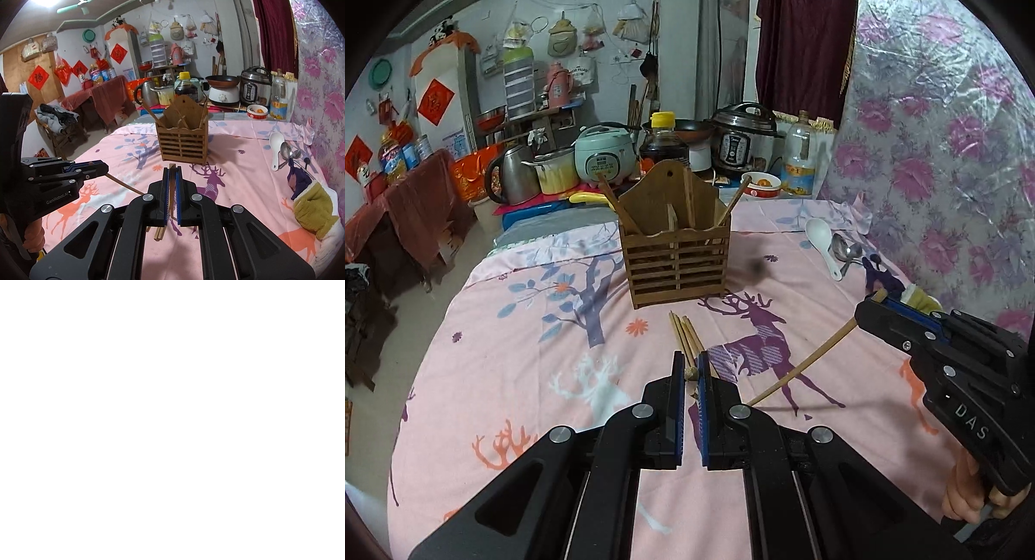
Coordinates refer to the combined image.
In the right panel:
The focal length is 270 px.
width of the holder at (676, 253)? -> 142 millimeters.
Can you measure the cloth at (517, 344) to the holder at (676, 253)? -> 266 millimeters.
